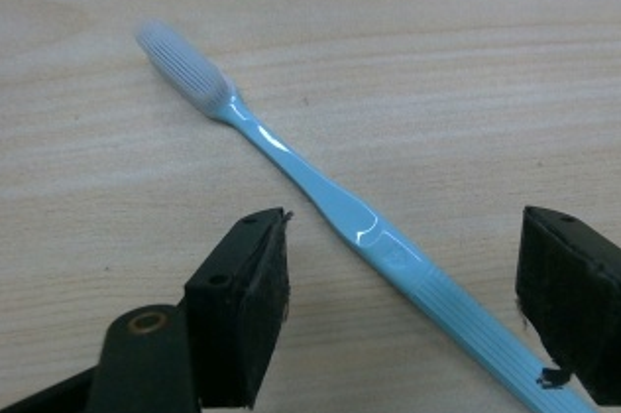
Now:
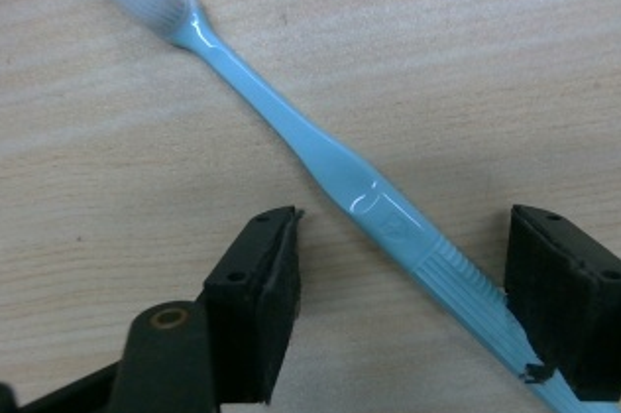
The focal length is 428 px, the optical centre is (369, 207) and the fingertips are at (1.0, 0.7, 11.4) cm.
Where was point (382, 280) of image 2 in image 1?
[379, 314]
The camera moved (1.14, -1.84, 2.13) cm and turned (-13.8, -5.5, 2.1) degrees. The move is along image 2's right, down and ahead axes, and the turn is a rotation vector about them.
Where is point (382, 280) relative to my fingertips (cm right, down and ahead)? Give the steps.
In image 1: (379, 314)
Lens distortion: small
Corrected for the turn = (379, 314) rotated by (13.8, 5.5, -2.1) degrees = (422, 208)
Parallax in y = 208 - 280 = -72 px
Pixels from centre = 208 - 207 = 1 px
Depth = (focal length * move down - pixels from centre * move ahead) / parallax = (428 * (-1.84) - 1 * 2.13) / (-72) = (-787.52 - 2.13) / (-72) = -789.65 / (-72) = 11.0 cm
Right of the camera = (x - centre x) * depth / focal length = (382 - 369) * 11.0 / 428 = 0.3 cm
Down from the camera = (y - centre y) * depth / focal length = (280 - 207) * 11.0 / 428 = 1.9 cm
Offset = (right, down, depth) - fingertips = (0.3, 1.9, 11.0) - (1.0, 0.7, 11.4) = (-0.7, 1.2, -0.4) cm
Between the fingers? yes
